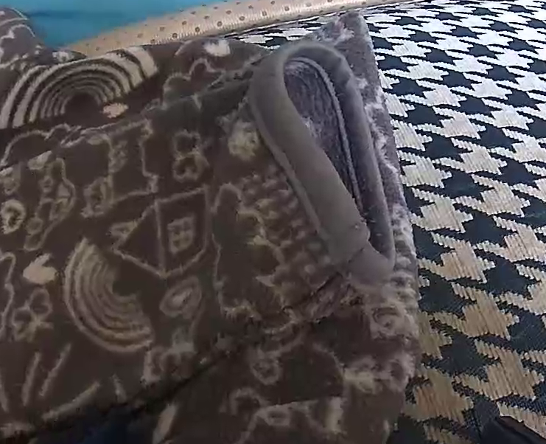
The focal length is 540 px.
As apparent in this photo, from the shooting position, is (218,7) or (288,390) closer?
(288,390)

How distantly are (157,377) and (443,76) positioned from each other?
197mm

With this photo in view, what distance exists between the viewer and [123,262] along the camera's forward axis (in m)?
0.171

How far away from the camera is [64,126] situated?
25.2cm

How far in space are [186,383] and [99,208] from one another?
0.077 metres

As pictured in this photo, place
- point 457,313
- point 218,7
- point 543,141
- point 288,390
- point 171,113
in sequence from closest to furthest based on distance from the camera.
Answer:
1. point 288,390
2. point 457,313
3. point 171,113
4. point 543,141
5. point 218,7

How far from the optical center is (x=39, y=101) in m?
0.249

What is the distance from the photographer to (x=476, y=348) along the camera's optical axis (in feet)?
0.532

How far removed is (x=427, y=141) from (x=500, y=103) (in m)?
0.047

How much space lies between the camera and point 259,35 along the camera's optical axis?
30.7 cm

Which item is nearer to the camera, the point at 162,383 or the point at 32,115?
the point at 162,383

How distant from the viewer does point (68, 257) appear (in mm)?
176

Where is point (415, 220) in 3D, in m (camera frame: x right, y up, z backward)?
(0.052, 0.001, -0.198)

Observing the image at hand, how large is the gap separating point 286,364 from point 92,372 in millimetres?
59

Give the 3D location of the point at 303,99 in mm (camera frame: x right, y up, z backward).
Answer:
(9, 38, -166)

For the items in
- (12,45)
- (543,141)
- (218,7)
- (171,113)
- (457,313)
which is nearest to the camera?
(457,313)

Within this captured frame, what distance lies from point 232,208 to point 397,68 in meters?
0.156

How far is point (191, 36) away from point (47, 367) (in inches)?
8.55

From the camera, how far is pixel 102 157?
19.4 centimetres

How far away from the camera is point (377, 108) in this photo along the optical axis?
183 millimetres

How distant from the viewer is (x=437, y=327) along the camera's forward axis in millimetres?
168

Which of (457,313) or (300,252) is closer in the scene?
(300,252)

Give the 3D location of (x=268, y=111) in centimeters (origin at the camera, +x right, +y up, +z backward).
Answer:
(-0.1, 3.0, -14.8)
